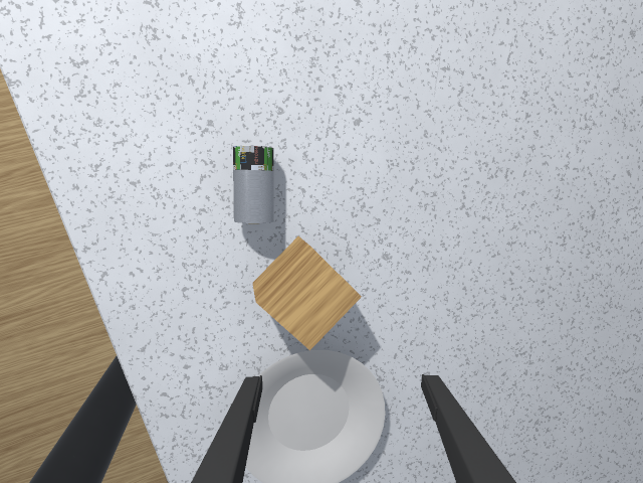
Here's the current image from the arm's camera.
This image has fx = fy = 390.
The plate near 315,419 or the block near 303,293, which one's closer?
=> block
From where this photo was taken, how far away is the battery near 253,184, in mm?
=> 306
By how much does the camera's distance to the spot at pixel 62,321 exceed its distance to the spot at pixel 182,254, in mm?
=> 788
